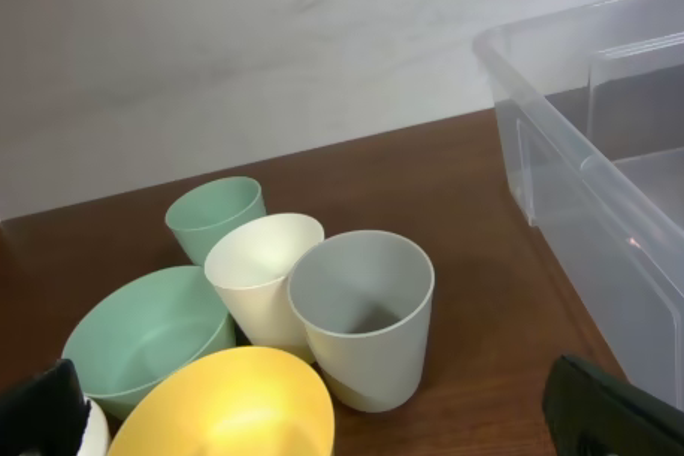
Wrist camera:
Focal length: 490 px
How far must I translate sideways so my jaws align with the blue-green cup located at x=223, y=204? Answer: left 8.2 centimetres
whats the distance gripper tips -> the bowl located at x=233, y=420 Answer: around 22.2 centimetres
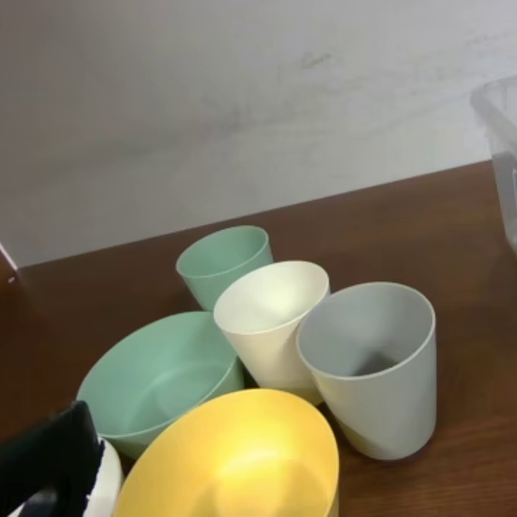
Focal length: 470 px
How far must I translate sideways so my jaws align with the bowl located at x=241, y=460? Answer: left 5.1 centimetres
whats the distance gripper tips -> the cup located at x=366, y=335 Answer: around 20.1 centimetres
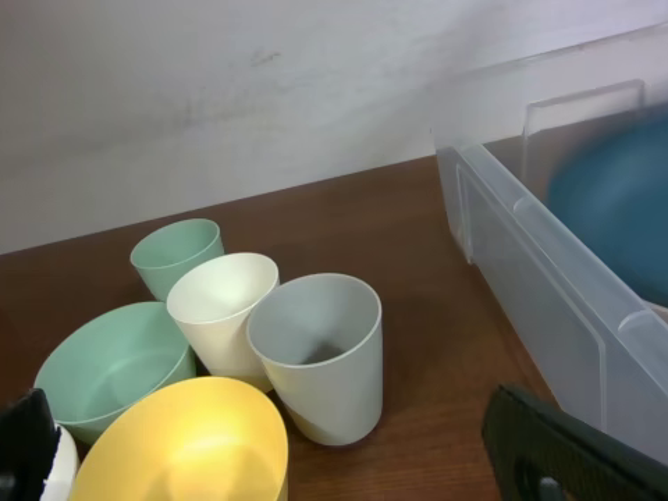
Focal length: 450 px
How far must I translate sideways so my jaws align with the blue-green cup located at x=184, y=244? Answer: left 8.2 centimetres
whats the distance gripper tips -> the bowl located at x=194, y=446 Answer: around 22.2 centimetres
